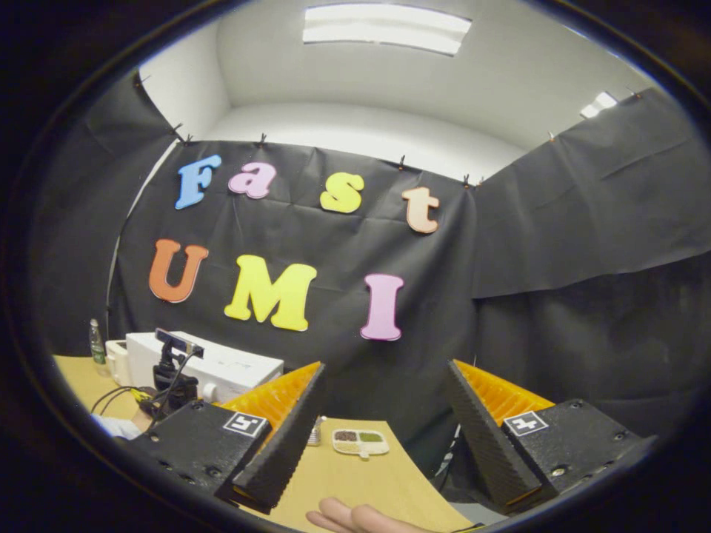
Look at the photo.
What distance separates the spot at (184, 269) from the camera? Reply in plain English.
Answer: Approximately 0.842 m.
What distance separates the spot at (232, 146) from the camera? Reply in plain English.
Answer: Approximately 1.049 m.
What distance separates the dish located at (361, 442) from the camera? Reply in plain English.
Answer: Approximately 0.527 m.
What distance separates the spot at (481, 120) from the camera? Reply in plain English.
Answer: Approximately 1.796 m.
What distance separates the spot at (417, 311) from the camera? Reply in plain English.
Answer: Approximately 0.995 m.
